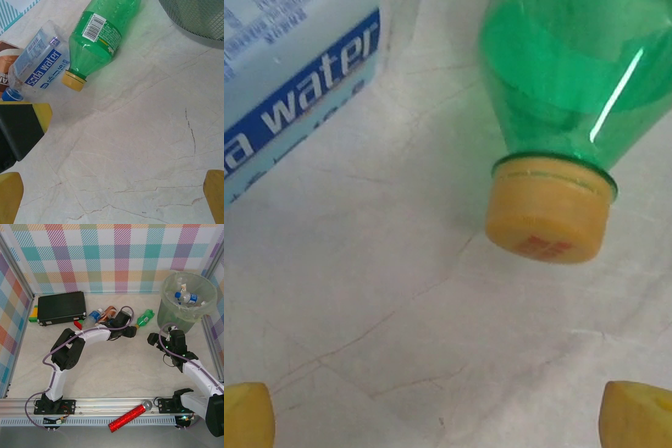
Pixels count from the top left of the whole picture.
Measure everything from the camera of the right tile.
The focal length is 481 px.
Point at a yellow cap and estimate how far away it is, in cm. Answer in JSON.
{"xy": [549, 215], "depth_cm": 11.1}
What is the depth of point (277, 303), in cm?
13.5
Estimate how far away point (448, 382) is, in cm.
13.9
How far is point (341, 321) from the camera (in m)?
0.14
